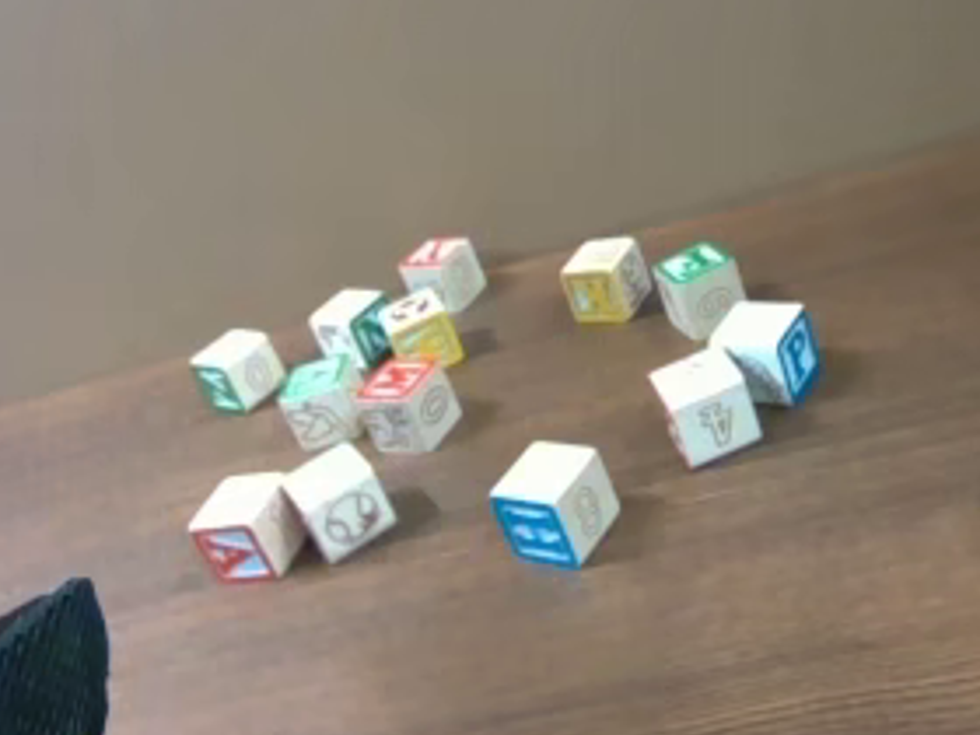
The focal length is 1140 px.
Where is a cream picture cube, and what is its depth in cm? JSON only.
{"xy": [334, 488], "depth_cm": 43.6}
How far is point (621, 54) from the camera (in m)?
0.598
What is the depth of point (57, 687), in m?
0.087
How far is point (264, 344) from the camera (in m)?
0.581
